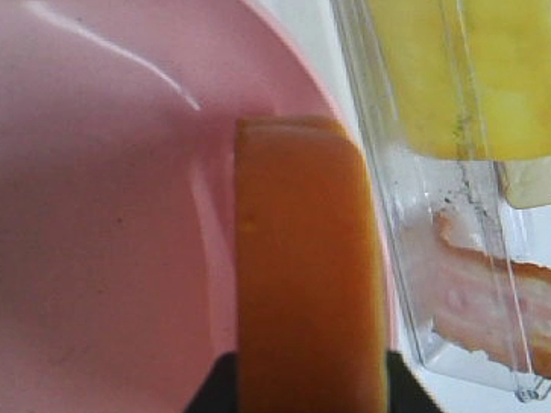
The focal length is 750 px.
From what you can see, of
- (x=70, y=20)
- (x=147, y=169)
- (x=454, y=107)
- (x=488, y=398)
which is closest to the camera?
(x=70, y=20)

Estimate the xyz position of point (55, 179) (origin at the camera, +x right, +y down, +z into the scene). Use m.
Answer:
(-0.053, -0.006, 0.183)

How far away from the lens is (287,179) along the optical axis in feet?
0.32

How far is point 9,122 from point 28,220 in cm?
2.3

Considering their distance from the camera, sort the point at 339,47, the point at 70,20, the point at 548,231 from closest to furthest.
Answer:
the point at 70,20 → the point at 339,47 → the point at 548,231

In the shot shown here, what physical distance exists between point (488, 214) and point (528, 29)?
0.07 m

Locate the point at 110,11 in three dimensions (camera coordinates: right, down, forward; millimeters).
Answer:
(-40, -48, 185)

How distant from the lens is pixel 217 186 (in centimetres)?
22.0

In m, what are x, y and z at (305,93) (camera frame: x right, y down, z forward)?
(0.009, -0.032, 0.214)

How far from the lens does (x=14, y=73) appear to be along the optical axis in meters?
0.17

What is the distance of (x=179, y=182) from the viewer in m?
0.21

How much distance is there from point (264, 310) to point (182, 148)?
12.6 centimetres

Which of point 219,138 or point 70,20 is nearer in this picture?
point 70,20

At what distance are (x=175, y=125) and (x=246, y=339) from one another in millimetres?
127

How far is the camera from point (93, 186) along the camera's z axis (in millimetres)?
190

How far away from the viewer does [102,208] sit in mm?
193

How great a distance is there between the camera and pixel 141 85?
200mm

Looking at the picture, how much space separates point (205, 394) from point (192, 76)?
0.397 ft

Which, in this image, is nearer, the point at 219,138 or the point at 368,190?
the point at 368,190

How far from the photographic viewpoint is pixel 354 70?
0.29 m

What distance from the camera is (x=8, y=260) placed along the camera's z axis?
173mm

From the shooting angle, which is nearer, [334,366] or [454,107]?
[334,366]
